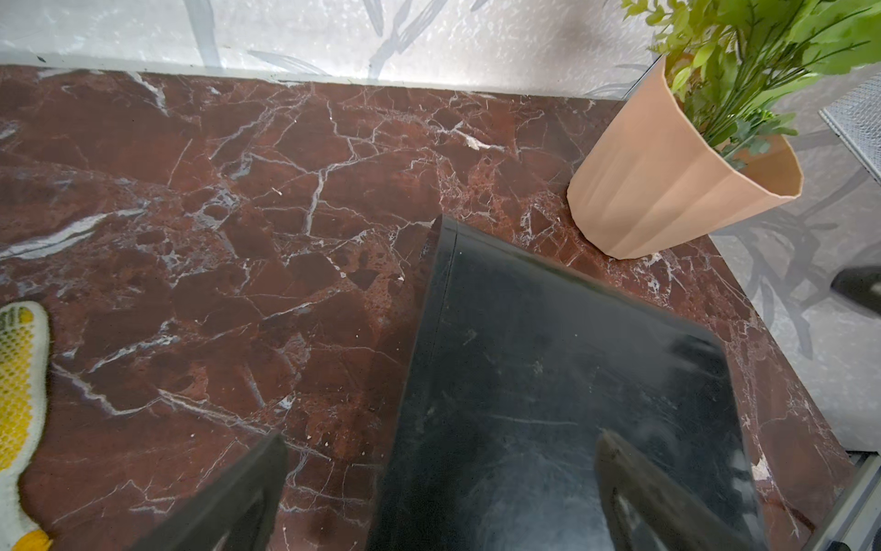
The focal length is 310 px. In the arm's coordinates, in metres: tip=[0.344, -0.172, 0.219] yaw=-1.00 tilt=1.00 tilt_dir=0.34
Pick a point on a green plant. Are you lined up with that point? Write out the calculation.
Green plant: at (744, 50)
Going straight down, the gripper lands at: (360, 449)
Error right in the image ~ 0.291 m
Error up in the image ~ 0.309 m
Image right, in the arm's axes = (cos(yaw), sin(yaw)) = (cos(-1.00), sin(-1.00)) = (0.540, -0.841)
Image up, in the arm's axes = (-sin(yaw), cos(yaw)) = (0.841, 0.540)
Move = error right * image right + error up * image up = 0.291 * (0.540, -0.841) + 0.309 * (0.841, 0.540) = (0.417, -0.078) m
Goal = tip + move = (0.344, -0.172) + (0.417, -0.078) = (0.761, -0.250) m
Distance to move = sqrt(0.417**2 + (-0.078)**2) = 0.424 m
Lined up (within 0.02 m)? 0.424 >= 0.02, so no
